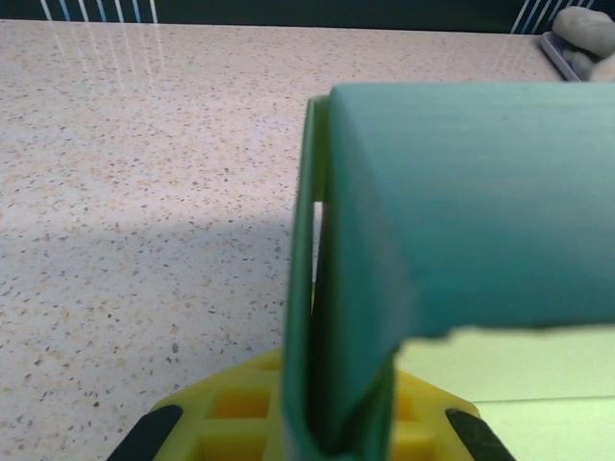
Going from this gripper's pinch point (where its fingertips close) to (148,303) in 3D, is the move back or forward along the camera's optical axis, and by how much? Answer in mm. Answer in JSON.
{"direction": "forward", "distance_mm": 115}

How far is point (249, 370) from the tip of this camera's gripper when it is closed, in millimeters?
22

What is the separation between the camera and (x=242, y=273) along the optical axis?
22.8 cm

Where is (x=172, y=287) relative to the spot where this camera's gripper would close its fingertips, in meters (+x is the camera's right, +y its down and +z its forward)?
(-0.079, -0.001, 0.123)

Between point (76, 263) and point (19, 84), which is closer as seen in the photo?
point (76, 263)

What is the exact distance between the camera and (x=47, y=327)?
192 millimetres

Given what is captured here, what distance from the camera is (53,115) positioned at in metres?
0.305

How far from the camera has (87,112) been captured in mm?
312

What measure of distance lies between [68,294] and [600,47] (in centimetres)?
59.4

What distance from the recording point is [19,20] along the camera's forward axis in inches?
15.86

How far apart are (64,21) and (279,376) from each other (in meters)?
0.504

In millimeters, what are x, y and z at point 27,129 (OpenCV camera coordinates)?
(-220, -79, 290)

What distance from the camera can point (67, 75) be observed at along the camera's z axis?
34.5 centimetres

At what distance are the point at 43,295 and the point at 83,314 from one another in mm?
27

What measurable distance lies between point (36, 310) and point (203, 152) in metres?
0.157

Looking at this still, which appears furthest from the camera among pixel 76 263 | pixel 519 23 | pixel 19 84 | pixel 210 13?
pixel 519 23

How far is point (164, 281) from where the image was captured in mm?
218

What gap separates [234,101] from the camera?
13.71 inches

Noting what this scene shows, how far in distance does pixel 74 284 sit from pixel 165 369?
0.076 m

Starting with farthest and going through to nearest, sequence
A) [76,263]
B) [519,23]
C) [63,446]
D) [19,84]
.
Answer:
[519,23] > [19,84] > [76,263] > [63,446]

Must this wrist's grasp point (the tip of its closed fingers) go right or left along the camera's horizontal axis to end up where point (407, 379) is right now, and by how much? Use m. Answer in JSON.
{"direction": "right", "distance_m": 0.018}

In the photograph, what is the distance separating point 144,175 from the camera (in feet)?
0.892

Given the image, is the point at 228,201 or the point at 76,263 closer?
the point at 76,263

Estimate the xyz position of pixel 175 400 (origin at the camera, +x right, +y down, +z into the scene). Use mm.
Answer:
(-23, 30, 65)

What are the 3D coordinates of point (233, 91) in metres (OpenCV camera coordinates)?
(-0.071, -0.133, 0.359)

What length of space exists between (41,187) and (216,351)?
173mm
